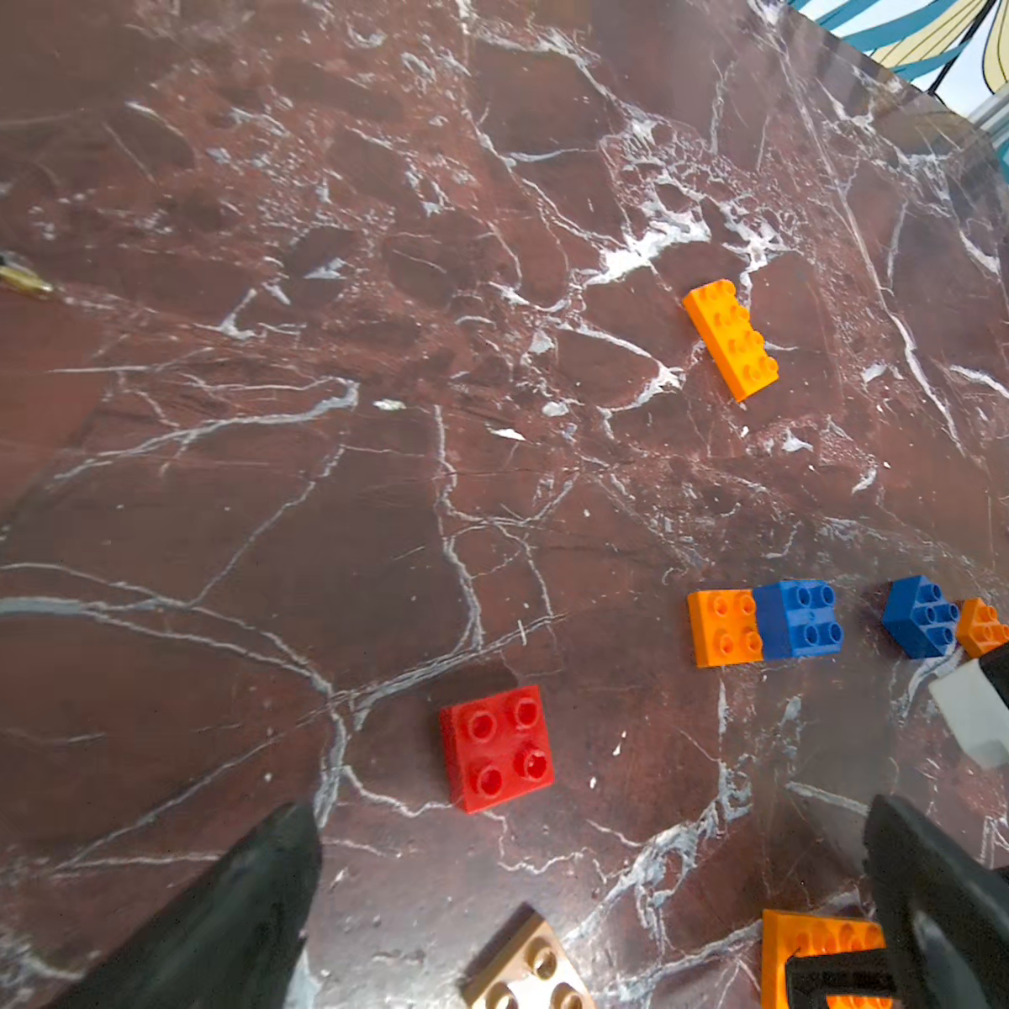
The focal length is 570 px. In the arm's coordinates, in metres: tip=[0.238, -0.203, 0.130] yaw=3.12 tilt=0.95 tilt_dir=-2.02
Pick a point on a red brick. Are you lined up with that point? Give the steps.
Red brick: at (496, 747)
Where the gripper would land, going straight down: (412, 778)
Error right in the picture ≈ 0.022 m
Error up in the picture ≈ 0.008 m
Picture right, in the arm's axes = (cos(yaw), sin(yaw)) = (cos(3.12), sin(3.12)) = (-1.000, 0.022)
Picture up, in the arm's axes = (-sin(yaw), cos(yaw)) = (-0.022, -1.000)
Move = error right × picture right + error up × picture up = 0.022 × (-1.000, 0.022) + 0.008 × (-0.022, -1.000) = (-0.022, -0.008) m
Target = tip + move = (0.238, -0.203) + (-0.022, -0.008) = (0.216, -0.211) m
Length of the move = √((-0.022)² + (-0.008)²) = 0.023 m
Lined up (within 0.02 m)? 0.023 ≥ 0.02, so no
